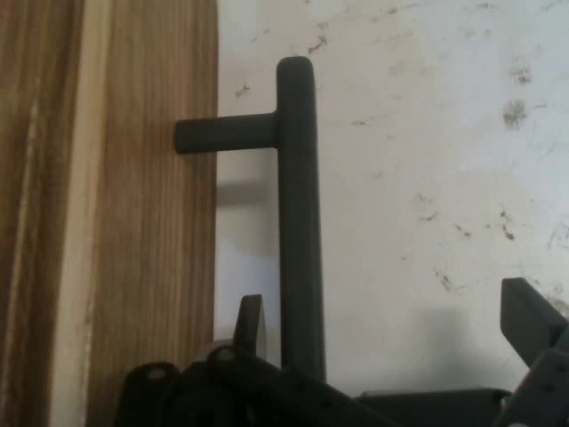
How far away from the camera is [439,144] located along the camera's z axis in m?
0.26

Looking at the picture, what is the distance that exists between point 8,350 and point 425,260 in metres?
0.18

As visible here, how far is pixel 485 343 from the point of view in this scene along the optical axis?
0.23 meters

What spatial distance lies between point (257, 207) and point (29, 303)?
14.8cm

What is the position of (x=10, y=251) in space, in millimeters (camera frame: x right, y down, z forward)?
(-67, 9, 133)

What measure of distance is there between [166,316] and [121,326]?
37 mm

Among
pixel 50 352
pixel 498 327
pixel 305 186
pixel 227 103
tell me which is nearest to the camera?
pixel 50 352

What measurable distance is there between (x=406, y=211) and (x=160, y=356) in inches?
5.17

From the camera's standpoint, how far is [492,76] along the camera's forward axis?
0.26 metres

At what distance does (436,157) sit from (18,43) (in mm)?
184

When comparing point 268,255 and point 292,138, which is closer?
point 292,138

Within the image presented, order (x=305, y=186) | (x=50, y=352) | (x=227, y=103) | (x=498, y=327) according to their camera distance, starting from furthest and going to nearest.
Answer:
(x=227, y=103)
(x=498, y=327)
(x=305, y=186)
(x=50, y=352)

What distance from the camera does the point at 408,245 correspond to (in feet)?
0.82

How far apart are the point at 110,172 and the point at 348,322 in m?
0.14

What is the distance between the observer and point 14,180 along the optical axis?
13.8cm

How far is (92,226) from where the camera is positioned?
5.80 inches

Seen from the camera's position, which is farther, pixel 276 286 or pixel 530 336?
pixel 276 286

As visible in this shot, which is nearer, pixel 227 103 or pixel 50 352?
pixel 50 352

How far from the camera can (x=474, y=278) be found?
24.2cm

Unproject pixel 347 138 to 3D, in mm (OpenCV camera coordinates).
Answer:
(31, -38, 270)

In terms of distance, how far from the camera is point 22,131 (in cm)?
14.2

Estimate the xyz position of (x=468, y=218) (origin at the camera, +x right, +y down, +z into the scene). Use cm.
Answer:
(8.5, 0.3, 24.9)

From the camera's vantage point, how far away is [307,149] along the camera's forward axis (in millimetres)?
199
